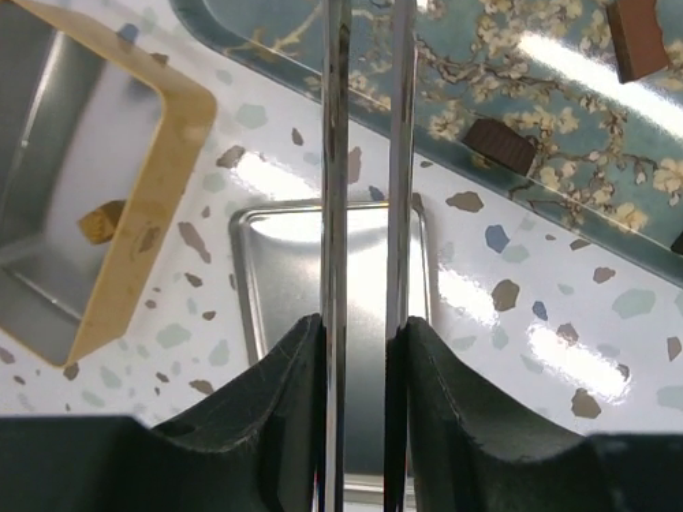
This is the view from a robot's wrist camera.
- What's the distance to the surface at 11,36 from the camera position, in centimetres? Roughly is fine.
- Relative to the camera, the surface at 11,36 sits at a depth of 31 centimetres.
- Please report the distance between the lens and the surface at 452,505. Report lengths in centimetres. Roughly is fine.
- From where the picture was taken, the surface at 452,505 is about 6 centimetres away.
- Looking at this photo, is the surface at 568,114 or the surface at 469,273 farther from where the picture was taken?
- Of the surface at 568,114 and the surface at 469,273, the more remote from the camera is the surface at 469,273.
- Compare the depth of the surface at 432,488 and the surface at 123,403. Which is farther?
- For the surface at 432,488 versus the surface at 123,403, the deeper object is the surface at 123,403.
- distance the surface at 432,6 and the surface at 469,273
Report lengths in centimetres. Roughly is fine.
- The distance separating the surface at 432,6 and the surface at 469,273 is roughly 14 centimetres.
